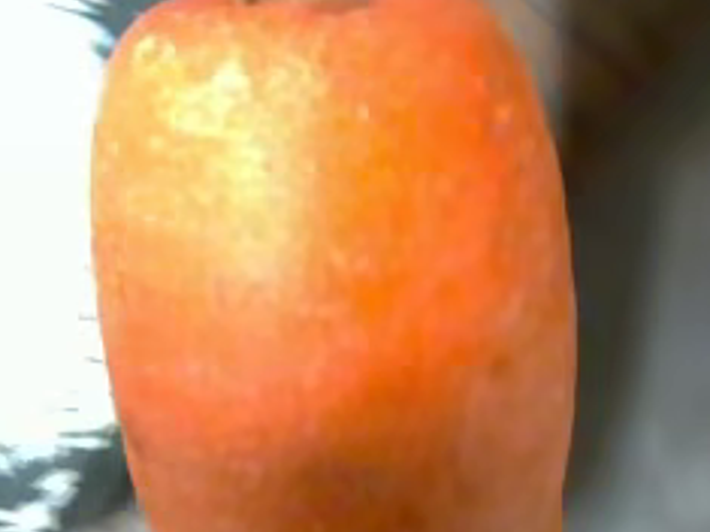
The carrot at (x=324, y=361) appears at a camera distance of 0.057 m.
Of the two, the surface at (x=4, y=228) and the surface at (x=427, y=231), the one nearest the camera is the surface at (x=427, y=231).
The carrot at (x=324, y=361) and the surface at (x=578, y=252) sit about 0.107 m from each other.
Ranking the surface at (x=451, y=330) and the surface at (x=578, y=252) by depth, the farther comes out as the surface at (x=578, y=252).
